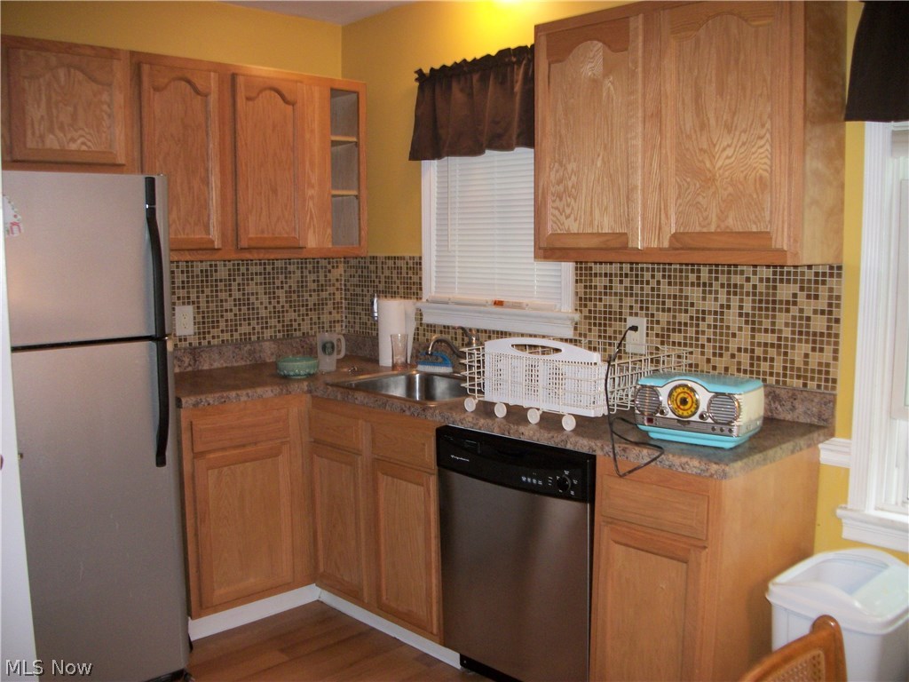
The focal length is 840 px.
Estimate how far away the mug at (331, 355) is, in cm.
343.9
